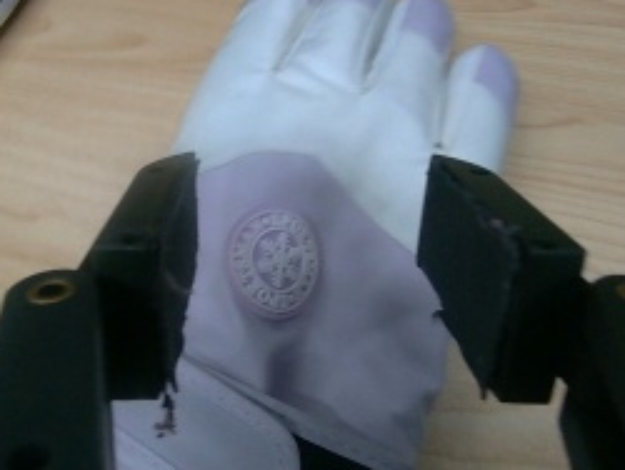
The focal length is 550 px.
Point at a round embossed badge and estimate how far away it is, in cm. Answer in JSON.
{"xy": [273, 253], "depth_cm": 13.3}
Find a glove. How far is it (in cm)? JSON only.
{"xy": [328, 106], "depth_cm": 17.1}
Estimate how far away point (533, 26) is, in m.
0.235
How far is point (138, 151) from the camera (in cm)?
21.6
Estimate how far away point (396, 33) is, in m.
0.194
